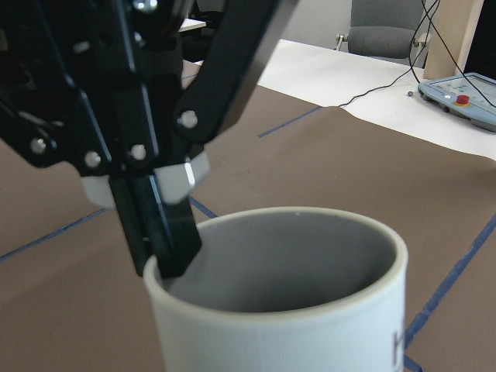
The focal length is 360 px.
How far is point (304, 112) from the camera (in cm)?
76.9
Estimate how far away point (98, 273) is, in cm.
42.5
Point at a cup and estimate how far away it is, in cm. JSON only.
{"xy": [288, 288], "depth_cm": 16.5}
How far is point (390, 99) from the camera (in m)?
1.06
